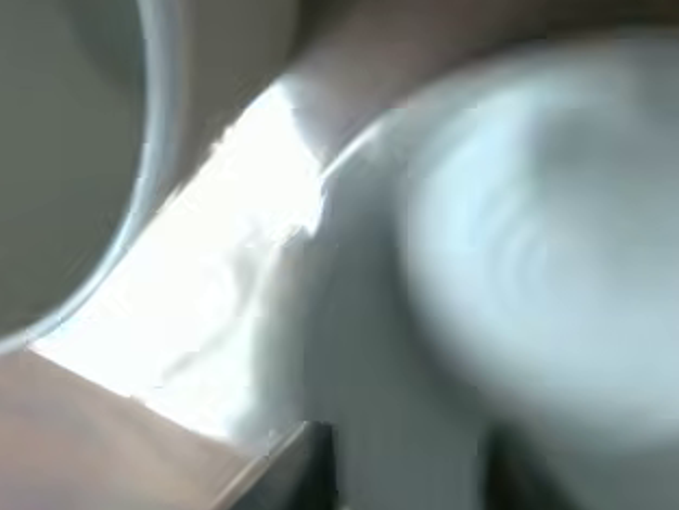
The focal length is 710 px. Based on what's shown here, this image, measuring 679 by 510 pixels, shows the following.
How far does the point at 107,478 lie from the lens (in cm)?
21.8

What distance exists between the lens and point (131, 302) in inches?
7.50

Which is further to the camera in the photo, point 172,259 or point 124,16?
point 172,259

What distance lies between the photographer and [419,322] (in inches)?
6.59

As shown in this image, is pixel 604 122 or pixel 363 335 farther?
pixel 363 335

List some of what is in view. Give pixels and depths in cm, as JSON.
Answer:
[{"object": "pale bowl", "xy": [625, 265], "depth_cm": 15.1}]

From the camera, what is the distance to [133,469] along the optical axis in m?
0.215

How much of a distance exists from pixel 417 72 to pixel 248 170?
4.6 cm

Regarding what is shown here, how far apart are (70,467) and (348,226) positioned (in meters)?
0.121

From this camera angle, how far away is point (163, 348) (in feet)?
0.639

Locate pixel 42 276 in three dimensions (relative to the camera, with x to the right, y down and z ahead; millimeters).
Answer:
(-38, 3, 95)

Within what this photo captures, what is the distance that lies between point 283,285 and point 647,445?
0.097 metres

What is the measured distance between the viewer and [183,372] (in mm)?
197

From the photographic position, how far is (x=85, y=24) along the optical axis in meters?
0.151

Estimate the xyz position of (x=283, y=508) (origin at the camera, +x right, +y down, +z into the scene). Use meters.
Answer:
(-0.005, 0.026, 0.073)

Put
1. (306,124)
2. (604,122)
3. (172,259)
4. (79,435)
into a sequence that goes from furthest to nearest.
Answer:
(79,435), (172,259), (306,124), (604,122)

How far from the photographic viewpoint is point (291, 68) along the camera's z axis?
0.157 m

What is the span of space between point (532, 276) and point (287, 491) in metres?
0.095
